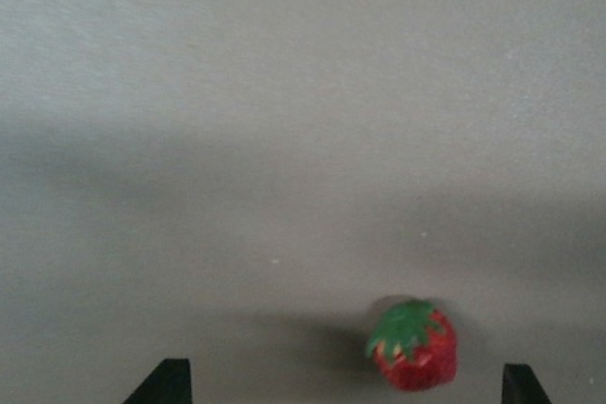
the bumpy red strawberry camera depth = 18.6 centimetres
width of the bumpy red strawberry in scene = 3.0 centimetres
